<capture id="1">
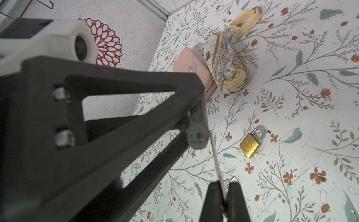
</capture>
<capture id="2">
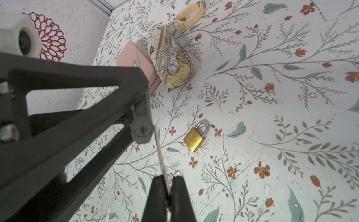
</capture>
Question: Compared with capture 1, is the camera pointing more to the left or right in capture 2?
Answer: Right

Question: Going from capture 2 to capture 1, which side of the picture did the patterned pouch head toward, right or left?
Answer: Right

